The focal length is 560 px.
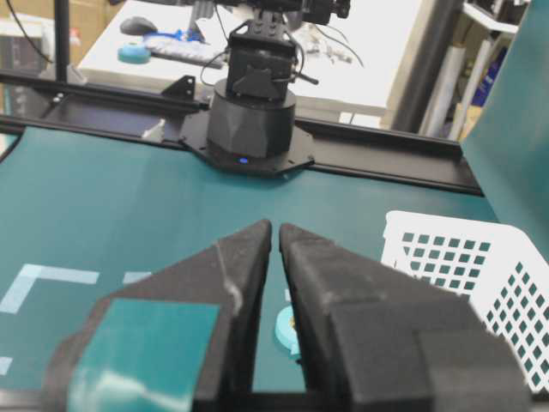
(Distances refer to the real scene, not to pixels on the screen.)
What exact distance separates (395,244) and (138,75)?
86.8cm

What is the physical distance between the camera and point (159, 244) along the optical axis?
62.0 centimetres

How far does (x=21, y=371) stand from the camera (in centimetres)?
45.2

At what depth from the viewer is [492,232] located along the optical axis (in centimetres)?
53.6

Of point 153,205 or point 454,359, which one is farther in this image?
point 153,205

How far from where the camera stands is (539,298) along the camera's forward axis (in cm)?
48.9

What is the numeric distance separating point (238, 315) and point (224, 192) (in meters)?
0.642

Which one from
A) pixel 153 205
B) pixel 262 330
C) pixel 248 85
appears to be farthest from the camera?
pixel 248 85

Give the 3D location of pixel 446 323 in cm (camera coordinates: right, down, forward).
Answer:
(2.6, 1.6, 8.2)

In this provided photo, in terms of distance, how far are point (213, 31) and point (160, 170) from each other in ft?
2.587

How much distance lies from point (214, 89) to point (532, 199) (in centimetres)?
45.2

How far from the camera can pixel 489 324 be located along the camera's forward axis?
0.555m

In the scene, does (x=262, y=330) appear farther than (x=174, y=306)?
Yes

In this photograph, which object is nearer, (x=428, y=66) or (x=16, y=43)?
(x=16, y=43)

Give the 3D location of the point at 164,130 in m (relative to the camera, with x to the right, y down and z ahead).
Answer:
(-0.163, -0.127, 0.846)

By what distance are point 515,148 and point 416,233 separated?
1.149ft

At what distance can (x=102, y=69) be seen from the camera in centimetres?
118.8

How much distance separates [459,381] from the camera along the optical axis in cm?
7.7

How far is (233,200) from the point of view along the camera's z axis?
0.722m

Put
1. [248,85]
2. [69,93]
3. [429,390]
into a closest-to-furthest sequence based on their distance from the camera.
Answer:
[429,390] → [248,85] → [69,93]

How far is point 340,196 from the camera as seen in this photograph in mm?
776

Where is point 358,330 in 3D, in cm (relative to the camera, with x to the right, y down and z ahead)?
(1.3, 1.7, 8.2)

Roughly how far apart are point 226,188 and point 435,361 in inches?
26.54
